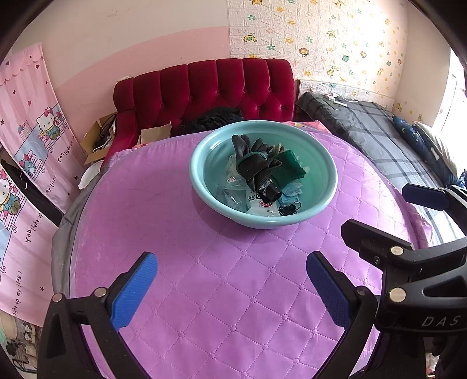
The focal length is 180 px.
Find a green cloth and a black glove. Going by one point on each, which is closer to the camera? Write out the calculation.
Green cloth: at (289, 171), depth ≈ 34.0 cm
Black glove: at (255, 166), depth ≈ 28.0 cm
Compare the depths: 28.0 < 34.0
Closer: black glove
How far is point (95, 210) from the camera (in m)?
0.354
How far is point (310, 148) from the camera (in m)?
0.341
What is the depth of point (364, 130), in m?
0.910
